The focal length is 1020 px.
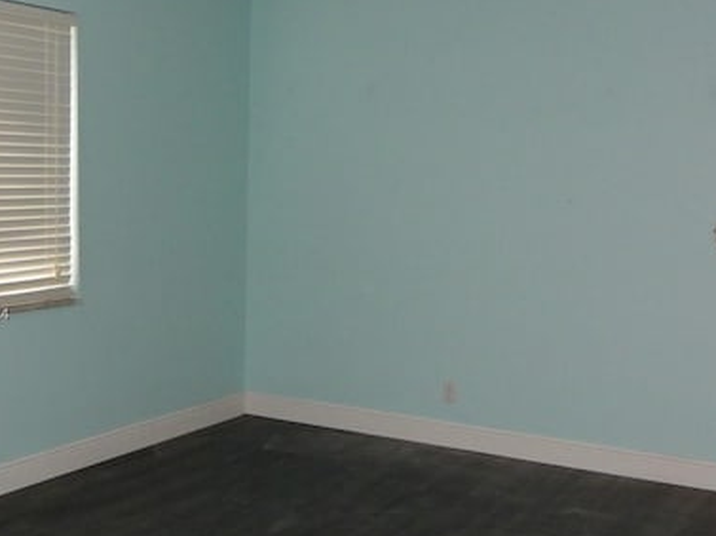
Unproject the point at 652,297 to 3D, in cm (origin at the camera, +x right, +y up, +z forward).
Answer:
(142, -14, 493)

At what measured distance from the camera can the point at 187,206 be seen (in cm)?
548

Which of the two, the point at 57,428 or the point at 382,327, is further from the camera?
the point at 382,327

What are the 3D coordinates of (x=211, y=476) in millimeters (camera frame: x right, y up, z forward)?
(-698, -992, 4850)

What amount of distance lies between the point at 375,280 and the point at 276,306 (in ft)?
2.19

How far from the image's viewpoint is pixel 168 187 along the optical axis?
17.5ft

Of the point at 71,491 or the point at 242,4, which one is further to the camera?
the point at 242,4

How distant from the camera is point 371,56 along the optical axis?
219 inches

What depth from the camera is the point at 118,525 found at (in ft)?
13.7

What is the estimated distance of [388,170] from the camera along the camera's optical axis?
5.56 m

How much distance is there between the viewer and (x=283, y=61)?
5814 mm

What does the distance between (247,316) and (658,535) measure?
2.76 m

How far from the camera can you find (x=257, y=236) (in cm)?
597

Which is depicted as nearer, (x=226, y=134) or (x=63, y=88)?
(x=63, y=88)

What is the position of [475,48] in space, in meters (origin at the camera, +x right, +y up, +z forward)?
(0.60, 1.12, 5.26)

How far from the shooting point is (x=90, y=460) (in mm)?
4909

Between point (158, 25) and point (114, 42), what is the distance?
33 centimetres

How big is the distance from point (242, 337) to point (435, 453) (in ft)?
4.60

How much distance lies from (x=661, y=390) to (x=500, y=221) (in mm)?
1169

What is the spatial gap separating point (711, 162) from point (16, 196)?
124 inches

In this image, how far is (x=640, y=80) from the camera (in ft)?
16.0
